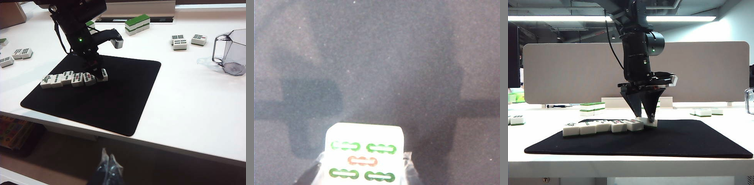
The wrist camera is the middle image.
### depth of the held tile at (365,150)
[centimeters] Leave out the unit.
9.7

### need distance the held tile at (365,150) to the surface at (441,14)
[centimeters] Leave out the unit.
8.8

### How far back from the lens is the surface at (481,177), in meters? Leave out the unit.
0.132

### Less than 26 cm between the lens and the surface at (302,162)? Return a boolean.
True

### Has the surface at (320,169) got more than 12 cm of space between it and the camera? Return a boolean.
False

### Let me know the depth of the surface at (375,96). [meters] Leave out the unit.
0.112

